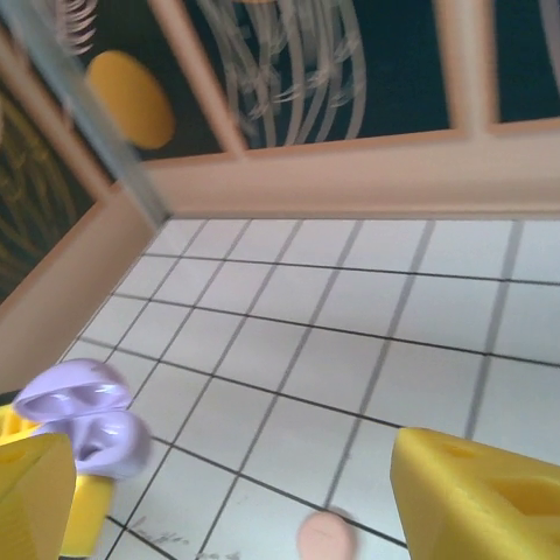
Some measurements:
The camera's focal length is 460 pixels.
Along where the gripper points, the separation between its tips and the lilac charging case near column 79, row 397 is 7 cm.
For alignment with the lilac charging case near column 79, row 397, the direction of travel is left.
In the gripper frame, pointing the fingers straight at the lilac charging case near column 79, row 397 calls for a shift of 6 cm left and 4 cm down.
